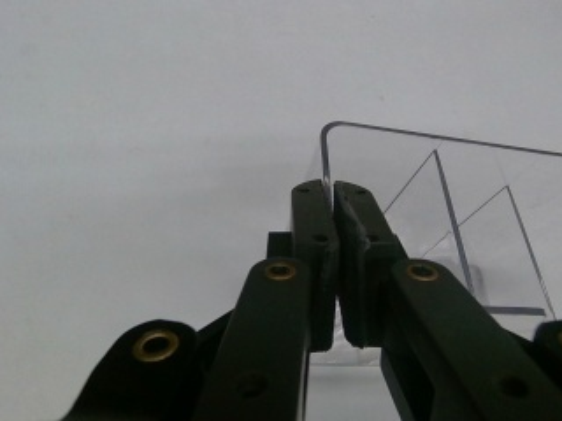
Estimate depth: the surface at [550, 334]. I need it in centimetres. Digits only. 5.9
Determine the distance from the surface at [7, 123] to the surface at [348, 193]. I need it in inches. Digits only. 8.5
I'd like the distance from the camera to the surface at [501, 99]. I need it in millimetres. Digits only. 271
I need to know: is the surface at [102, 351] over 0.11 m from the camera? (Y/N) Y
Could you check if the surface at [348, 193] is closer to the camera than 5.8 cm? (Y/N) N
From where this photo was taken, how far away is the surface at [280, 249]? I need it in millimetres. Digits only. 94
